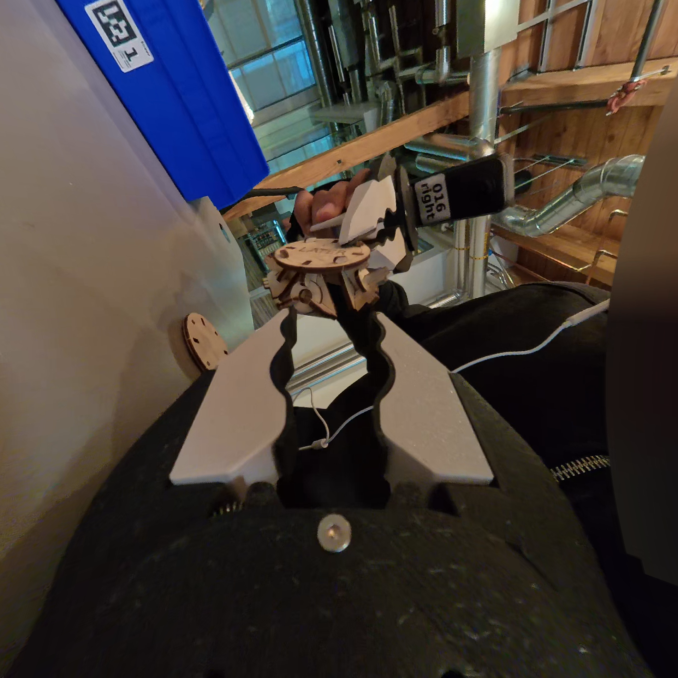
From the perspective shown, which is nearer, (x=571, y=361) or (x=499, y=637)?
(x=499, y=637)

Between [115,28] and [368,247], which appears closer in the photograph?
[368,247]

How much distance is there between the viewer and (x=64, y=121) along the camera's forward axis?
15.8cm

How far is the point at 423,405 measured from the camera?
81 millimetres

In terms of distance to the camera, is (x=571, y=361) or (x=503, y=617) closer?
(x=503, y=617)

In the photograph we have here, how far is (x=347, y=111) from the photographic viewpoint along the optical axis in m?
4.188

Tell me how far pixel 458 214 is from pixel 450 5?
10.438 ft

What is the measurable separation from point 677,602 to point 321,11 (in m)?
6.531

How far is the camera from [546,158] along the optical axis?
2.650m

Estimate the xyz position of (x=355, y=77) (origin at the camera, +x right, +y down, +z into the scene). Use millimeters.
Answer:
(240, -3822, 4152)

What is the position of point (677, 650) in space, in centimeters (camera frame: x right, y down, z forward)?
(16.8, 15.5, 14.1)

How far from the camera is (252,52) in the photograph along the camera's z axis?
490.5 cm

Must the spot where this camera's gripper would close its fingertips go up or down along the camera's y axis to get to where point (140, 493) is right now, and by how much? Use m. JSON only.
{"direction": "down", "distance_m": 0.047}

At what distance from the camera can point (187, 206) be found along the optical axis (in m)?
0.331

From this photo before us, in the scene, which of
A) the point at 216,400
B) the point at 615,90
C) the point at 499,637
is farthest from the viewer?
the point at 615,90

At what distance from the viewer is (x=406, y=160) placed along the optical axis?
3.566 m

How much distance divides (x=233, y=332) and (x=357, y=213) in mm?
173

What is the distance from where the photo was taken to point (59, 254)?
0.365ft

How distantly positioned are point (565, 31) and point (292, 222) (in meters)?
3.483

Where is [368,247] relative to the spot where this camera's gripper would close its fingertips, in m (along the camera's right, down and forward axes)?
(0.016, -0.036, 0.004)

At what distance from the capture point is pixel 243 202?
2.538m

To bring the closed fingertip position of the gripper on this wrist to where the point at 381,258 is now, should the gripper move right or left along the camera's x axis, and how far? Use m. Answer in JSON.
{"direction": "right", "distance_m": 0.028}

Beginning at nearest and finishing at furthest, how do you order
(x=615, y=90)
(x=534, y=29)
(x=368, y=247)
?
(x=368, y=247) < (x=615, y=90) < (x=534, y=29)

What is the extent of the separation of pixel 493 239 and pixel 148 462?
3.856 metres

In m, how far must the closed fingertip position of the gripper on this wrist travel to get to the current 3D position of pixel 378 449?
0.165

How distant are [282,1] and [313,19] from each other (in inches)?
33.71

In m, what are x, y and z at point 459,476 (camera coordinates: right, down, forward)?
(0.027, 0.031, 0.063)
